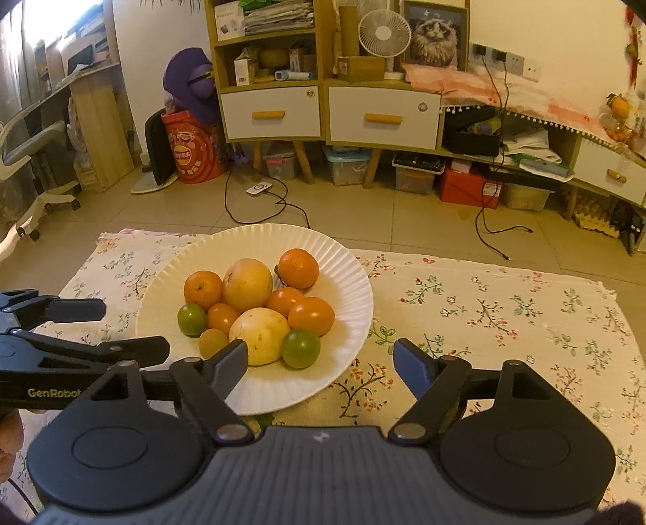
What is the distance between the camera and the spot at <212, 196>? Roughly is fine. -> 111 cm
The spot at <97, 200> — depth? Roughly is fine. -> 126 cm
From where the camera is, is the spot at <498, 309> the more distant one compared to the spot at <307, 154>? -> no
What's the length of the vector from the spot at <217, 313> to the spot at <498, 309>? Roughly is fine. -> 27 cm
Say whether the spot at <217, 313> is located less than 40 cm from the camera that shot this. -> yes
What's the camera depth reading for the spot at <538, 236>? Roughly is fine. -> 85 cm
